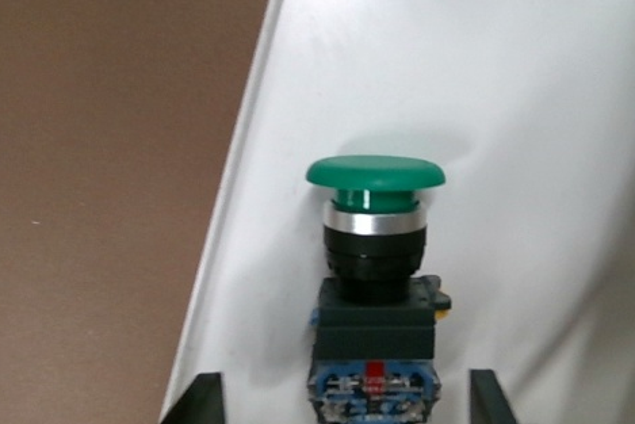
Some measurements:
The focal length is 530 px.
| the white drawer at (554,73) lateral offset from jaws | 3 inches to the right |
| the white drawer at (554,73) camera range | 9 inches |
| TCP vertical move in camera frame for the white drawer at (554,73) | Up |
